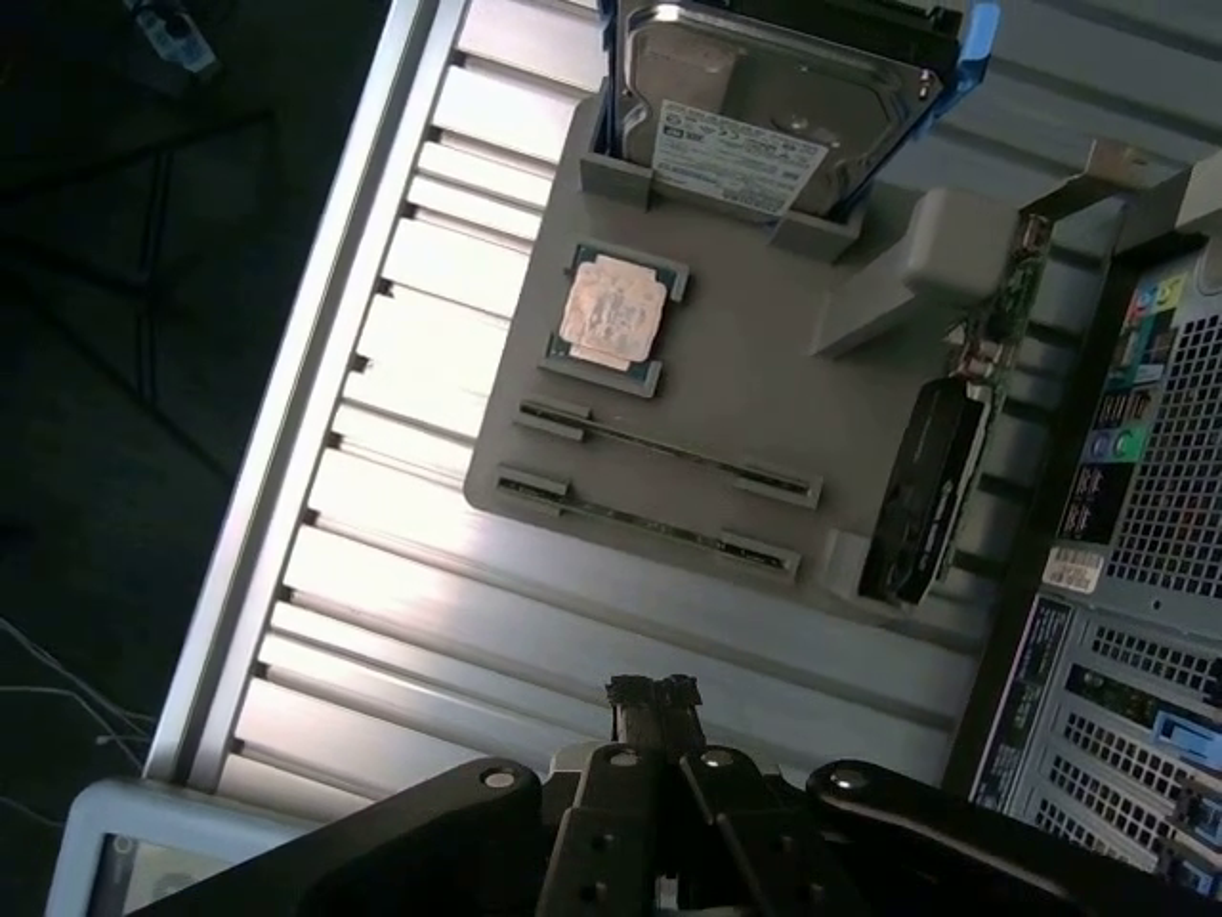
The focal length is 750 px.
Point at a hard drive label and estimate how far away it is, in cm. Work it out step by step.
Pixel: (736, 165)
Edges: (656, 141), (804, 186)
Size in the image = √((804 − 656)² + (186 − 141)²) = 155 px
Real size ≈ 6.2 cm
Distance = focal length × real size / size in the image = 750 × 6.2 / 155 = 30.0 cm
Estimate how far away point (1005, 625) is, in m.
0.35
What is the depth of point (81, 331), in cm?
119.7
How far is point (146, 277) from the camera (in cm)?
119.4
